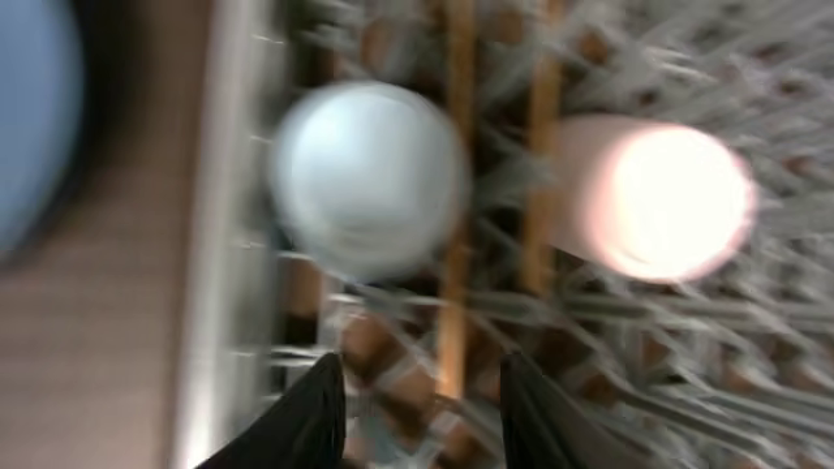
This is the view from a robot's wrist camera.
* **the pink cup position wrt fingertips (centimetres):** right 9, up 2, forward 7
